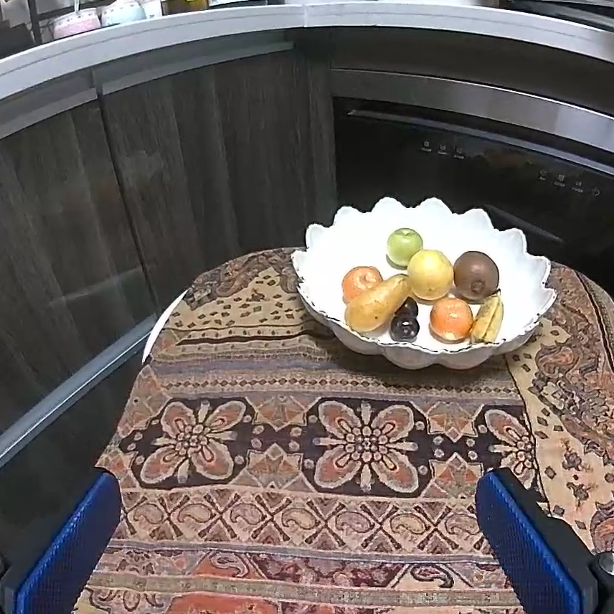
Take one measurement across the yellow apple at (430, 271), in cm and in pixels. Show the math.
Actual size ≈ 5.9 cm
Edge pixels: (430, 249), (430, 303)
Size in the image = 303 - 249 = 54 px
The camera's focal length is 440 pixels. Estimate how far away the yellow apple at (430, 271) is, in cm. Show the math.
Distance = focal length · actual size / size in the image = 440 · 5.9 / 54 = 48.1 cm
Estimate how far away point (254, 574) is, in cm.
28.5
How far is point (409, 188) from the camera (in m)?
0.696
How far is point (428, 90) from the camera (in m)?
0.562
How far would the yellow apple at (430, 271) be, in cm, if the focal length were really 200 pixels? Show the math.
Distance = focal length · actual size / size in the image = 200 · 5.9 / 54 = 21.9 cm
